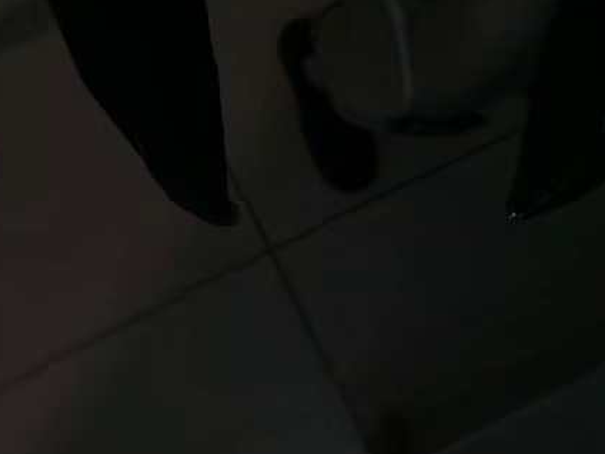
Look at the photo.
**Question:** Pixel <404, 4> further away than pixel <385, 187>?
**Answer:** No

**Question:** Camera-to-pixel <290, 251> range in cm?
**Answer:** About 65.7 centimeters.

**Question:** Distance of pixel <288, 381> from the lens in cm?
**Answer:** About 66.6 centimeters.

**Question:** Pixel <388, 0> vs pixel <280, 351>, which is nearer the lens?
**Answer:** That's pixel <388, 0>.

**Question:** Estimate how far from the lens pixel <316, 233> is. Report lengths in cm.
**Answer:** Close to 65.7 centimeters.

